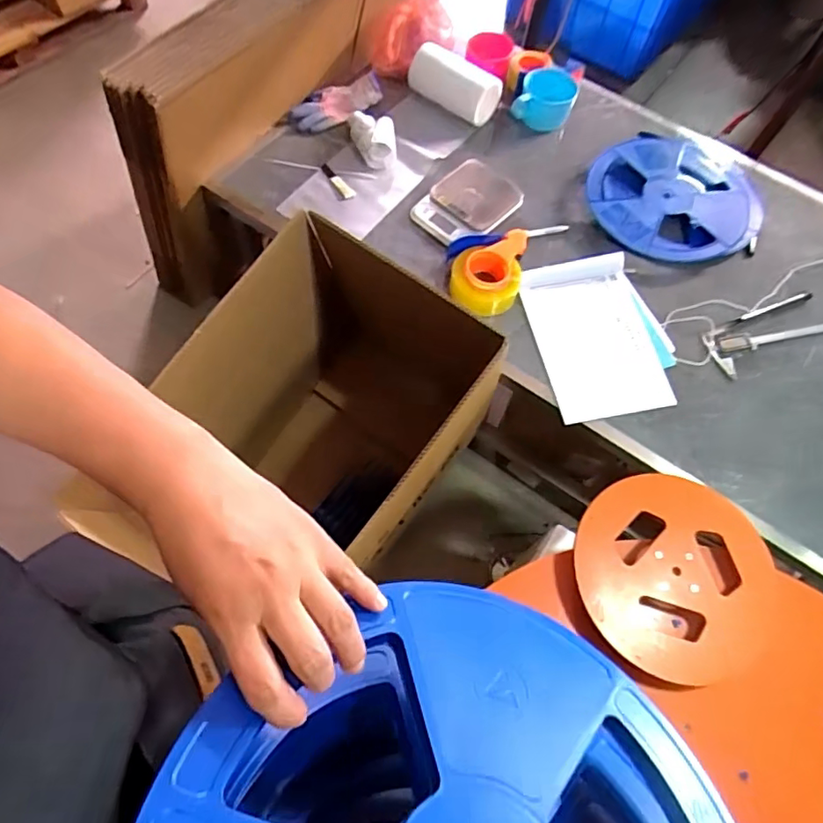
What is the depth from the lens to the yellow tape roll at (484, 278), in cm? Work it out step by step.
Edge pixels: (448, 281), (521, 281)
Real size across the view ≈ 13.5 cm
Size in pixels = 521 - 448 = 73 px
Focal length ≈ 570 px
Depth = focal length × real size / size in pixels = 570 × 13.5 / 73 = 105.4 cm
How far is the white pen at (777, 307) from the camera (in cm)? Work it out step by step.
Edge pixels: (736, 321), (812, 294)
Real size across the view ≈ 15.2 cm
Size in pixels = √((812 - 736)² + (321 - 294)²) = 81 px
Depth = focal length × real size / size in pixels = 570 × 15.2 / 81 = 107.0 cm
